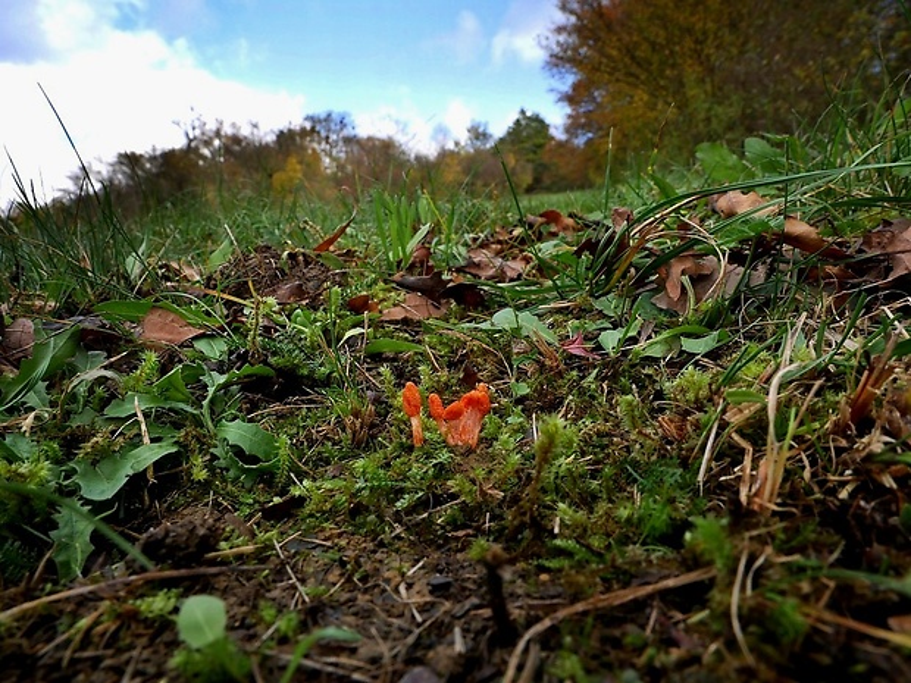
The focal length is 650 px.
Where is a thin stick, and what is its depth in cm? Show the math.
Pixel: (738, 607)
Opposite edges: (744, 550), (751, 666)
Size in pixels = √((751 − 744)² + (666 − 550)²) = 116 px
True size ≈ 3.6 cm
Distance from the camera = focal length × true size / size in pixels = 650 × 3.6 / 116 = 20.2 cm
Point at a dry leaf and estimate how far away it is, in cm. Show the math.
Pixel: (698, 281)
Opposite edges: (653, 297), (741, 269)
Size in pixels = √((741 − 653)² + (297 − 269)²) = 92 px
True size ≈ 5.5 cm
Distance from the camera = focal length × true size / size in pixels = 650 × 5.5 / 92 = 38.9 cm
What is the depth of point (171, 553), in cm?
24.3
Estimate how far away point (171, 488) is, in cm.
30.5
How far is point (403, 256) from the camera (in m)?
0.52
